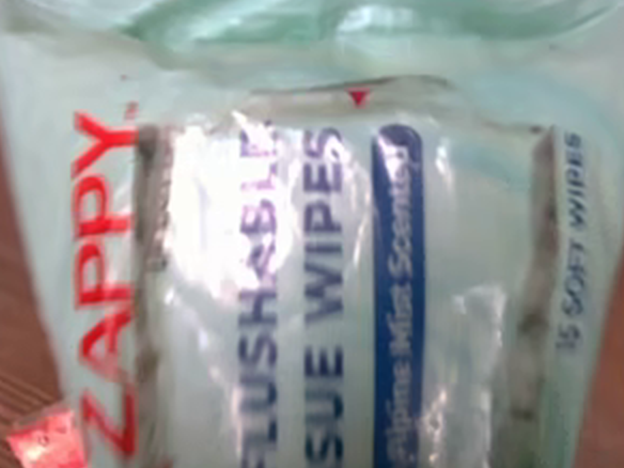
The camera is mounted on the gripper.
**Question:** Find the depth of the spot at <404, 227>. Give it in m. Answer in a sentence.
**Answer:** The depth of the spot at <404, 227> is 0.068 m.

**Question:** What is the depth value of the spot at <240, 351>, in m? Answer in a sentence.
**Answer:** The estimated depth of the spot at <240, 351> from the camera is 0.067 m.

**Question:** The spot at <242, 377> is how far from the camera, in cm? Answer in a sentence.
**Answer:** From the lens, the spot at <242, 377> is about 6.7 cm away.

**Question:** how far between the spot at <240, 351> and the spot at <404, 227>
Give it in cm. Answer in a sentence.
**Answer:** The straight-line distance between the spot at <240, 351> and the spot at <404, 227> is 2.0 cm.

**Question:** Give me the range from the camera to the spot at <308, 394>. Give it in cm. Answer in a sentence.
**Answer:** Seen from the camera, the spot at <308, 394> lies at a depth of 6.7 cm.

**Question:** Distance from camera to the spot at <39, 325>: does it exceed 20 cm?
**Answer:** Yep

